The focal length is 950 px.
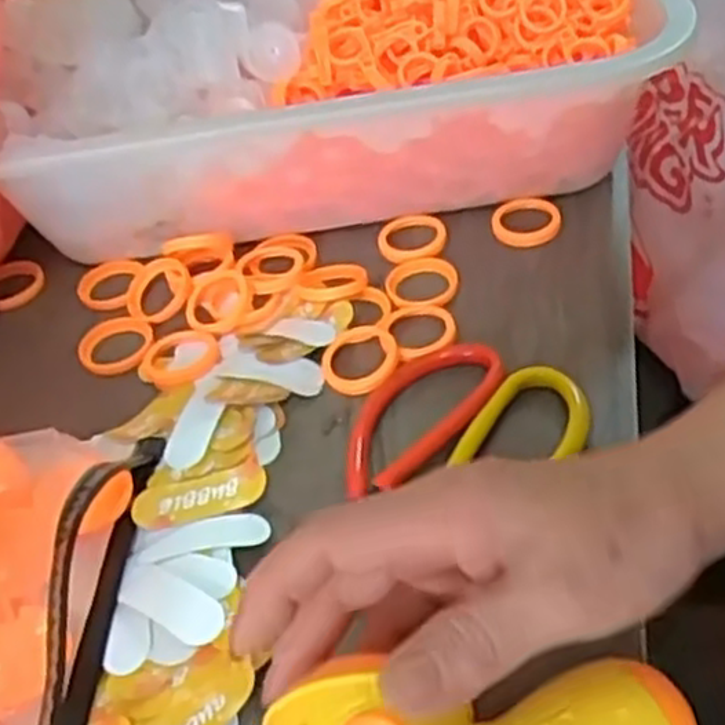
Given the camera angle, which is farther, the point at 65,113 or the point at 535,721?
the point at 65,113

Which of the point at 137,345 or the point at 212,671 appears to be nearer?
the point at 212,671

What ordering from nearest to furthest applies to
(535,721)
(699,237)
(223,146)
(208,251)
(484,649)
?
(484,649) < (535,721) < (223,146) < (208,251) < (699,237)

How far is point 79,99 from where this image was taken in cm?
50.2

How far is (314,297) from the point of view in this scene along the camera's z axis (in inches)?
17.83

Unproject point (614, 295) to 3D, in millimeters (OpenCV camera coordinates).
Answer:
(119, -32, 445)

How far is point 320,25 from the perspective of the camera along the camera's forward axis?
19.42 inches

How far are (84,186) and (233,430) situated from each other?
0.14m

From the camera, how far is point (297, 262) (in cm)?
48.1

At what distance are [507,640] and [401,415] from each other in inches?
6.82

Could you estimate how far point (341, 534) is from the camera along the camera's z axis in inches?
10.31

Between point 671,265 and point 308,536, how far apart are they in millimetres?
476

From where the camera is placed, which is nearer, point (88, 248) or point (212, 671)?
point (212, 671)

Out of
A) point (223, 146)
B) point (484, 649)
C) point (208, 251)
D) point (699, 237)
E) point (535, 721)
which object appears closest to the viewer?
point (484, 649)

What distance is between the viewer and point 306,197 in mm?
482

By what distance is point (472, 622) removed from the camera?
0.789 feet

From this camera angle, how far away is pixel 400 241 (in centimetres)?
48.6

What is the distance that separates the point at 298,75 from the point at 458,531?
312 millimetres

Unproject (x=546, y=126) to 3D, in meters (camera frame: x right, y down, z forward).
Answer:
(0.088, -0.113, 0.447)

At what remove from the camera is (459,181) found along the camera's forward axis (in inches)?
18.65

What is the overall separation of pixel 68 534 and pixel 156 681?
0.192 feet

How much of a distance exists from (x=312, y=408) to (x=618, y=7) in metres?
0.26

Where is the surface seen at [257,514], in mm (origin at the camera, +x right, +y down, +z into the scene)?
(-40, 59, 375)
